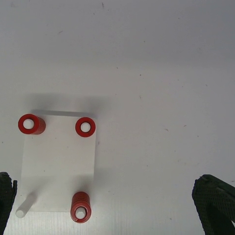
Q1. Relative to the gripper, how far over to the left or right is the white base plate seen at 59,162?
Options: right by 0.072 metres | left by 0.072 metres
A1. left by 0.072 metres

Q2. The white base plate seen at 59,162 is how far from the camera?
Options: 0.322 metres | 1.148 metres | 0.492 metres | 0.752 metres
A2. 0.322 metres

